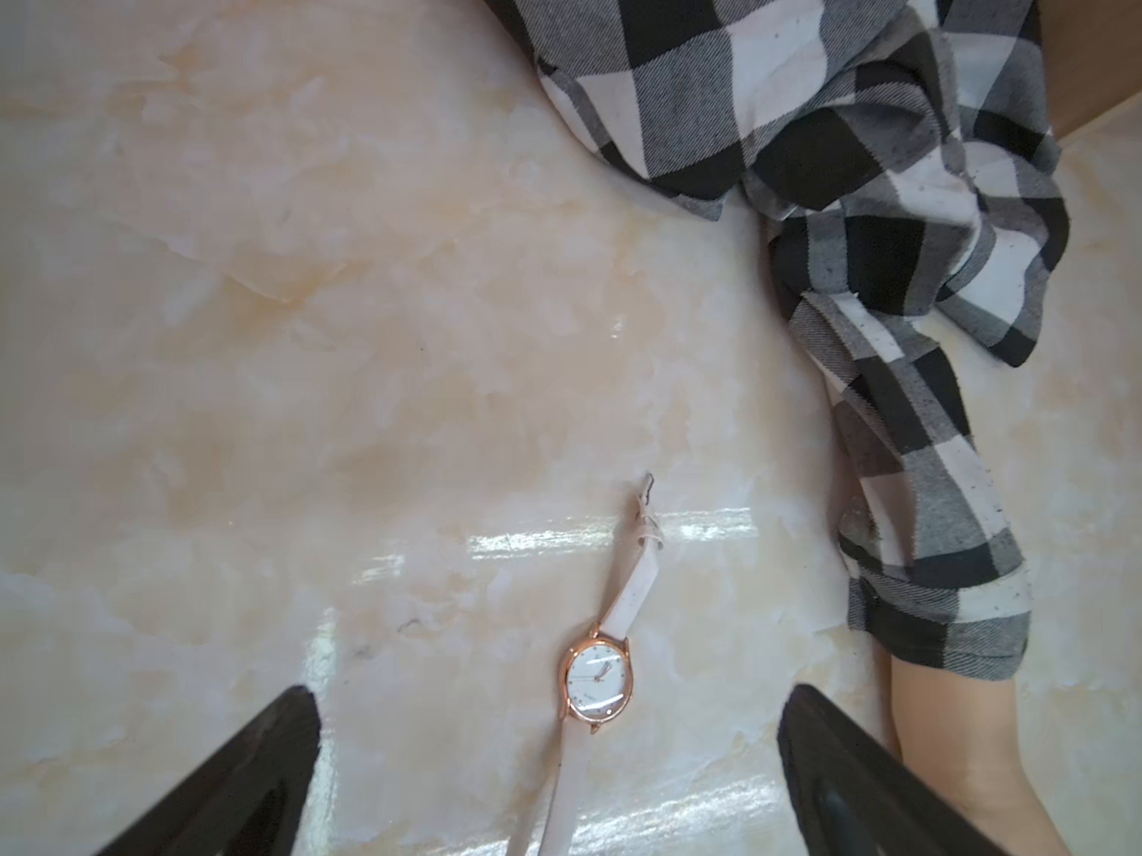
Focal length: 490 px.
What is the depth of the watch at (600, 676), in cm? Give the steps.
Real size ≈ 3.2 cm
Opposite edges: (559, 668), (632, 684)
Size in pixels = √((632 - 559)² + (684 - 668)²) = 75 px
Distance = focal length × real size / size in pixels = 490 × 3.2 / 75 = 20.9 cm
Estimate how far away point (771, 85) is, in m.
0.20
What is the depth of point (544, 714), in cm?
19.4
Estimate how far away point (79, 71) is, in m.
0.19
